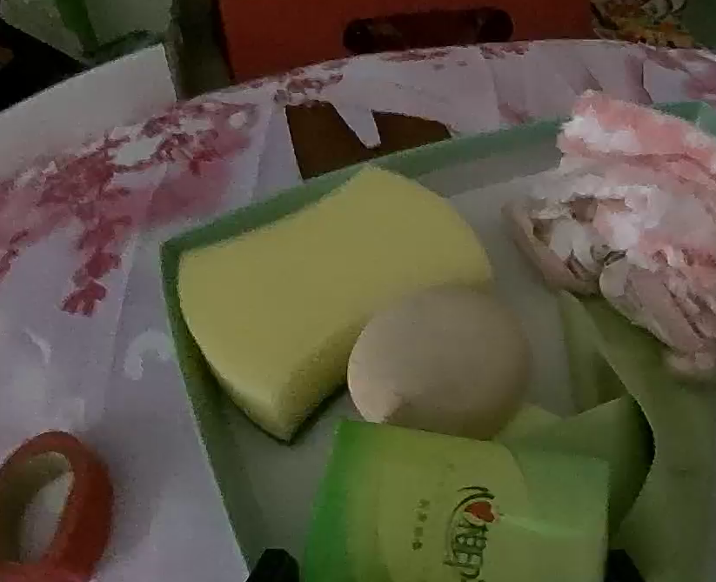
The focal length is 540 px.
Of the green tissue pack seen at (463, 545) and the green-rimmed tray seen at (182, 257), the more remote from the camera is the green-rimmed tray.
In this image, the depth of the red tape roll seen at (43, 516) is roughly 15.5 centimeters.
The camera is separated from the pink fluffy cloth seen at (689, 231) by 13.5 centimeters.
Between the yellow sponge seen at (314, 293) and the red box seen at (395, 2), the one more in the foreground is the yellow sponge.
